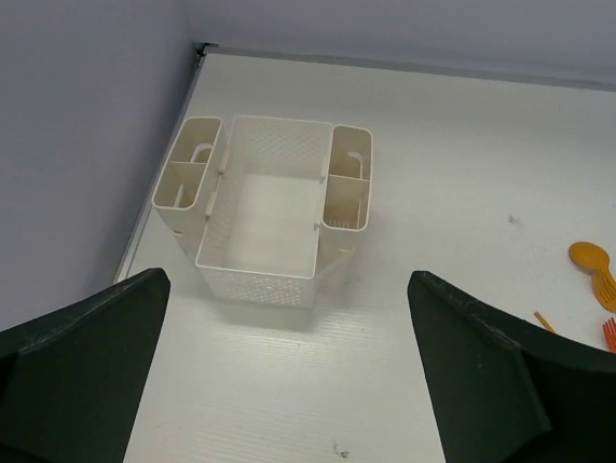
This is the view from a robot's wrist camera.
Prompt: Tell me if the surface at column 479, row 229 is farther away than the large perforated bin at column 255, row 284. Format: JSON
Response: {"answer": true}

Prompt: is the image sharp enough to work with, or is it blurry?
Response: It's a bit soft and grainy, but the main objects are clear enough to make out.

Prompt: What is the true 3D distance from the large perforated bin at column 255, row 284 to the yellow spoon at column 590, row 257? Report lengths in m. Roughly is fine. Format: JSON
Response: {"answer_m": 0.41}

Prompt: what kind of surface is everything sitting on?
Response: a plain white tabletop

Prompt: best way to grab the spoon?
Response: pinch it across the handle

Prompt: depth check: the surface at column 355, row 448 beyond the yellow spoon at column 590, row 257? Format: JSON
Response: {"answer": false}

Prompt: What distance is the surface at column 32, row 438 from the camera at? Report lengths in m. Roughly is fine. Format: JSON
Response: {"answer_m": 0.08}

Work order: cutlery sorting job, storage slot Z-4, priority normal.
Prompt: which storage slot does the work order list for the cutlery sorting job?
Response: The work order lists storage slot Z-4.

